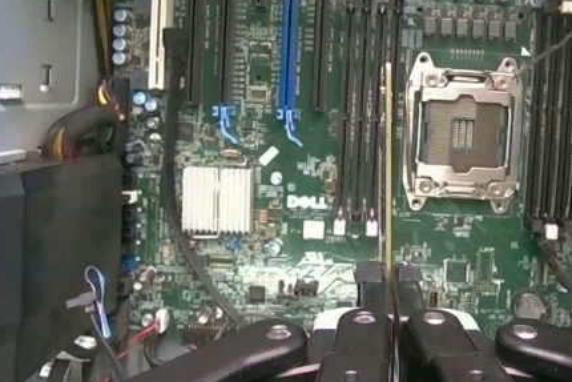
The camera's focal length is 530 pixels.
Because of the empty processor socket, which side of the frame is the safe lane, left or right?
Answer:
Left
If the empty processor socket is to end up where the silver heatsink is now, must it go left or right in the camera view?
Answer:
Left
Reading the picture downward from its upper edge, which comes last, the silver heatsink or the empty processor socket?
Answer:
The silver heatsink
